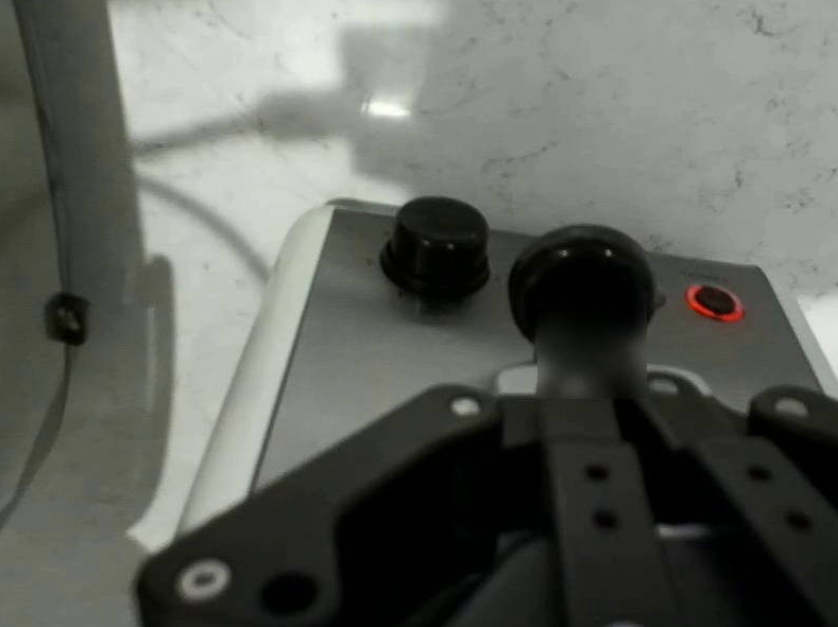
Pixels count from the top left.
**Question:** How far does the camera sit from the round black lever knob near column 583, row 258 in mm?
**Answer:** Around 163 mm.

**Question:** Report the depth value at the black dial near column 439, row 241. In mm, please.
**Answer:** The black dial near column 439, row 241 sits about 193 mm away.

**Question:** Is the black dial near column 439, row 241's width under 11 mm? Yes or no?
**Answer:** no

